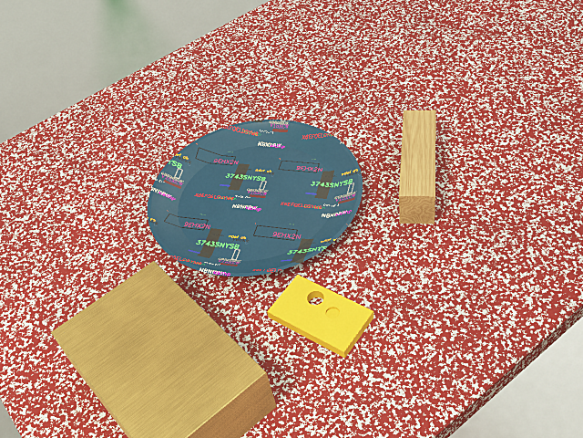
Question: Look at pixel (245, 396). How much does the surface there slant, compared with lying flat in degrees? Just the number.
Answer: 89

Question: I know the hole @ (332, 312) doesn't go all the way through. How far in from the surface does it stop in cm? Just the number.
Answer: 0.3

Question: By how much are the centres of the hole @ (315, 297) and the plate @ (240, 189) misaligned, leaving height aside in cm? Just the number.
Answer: 16.4

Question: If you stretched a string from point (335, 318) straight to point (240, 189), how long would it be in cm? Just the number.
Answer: 21.9

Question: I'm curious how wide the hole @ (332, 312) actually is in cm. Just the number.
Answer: 1.4

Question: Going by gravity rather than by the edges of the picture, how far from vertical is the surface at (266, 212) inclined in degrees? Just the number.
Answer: 90

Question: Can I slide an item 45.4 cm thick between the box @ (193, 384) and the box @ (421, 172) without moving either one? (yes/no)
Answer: No.

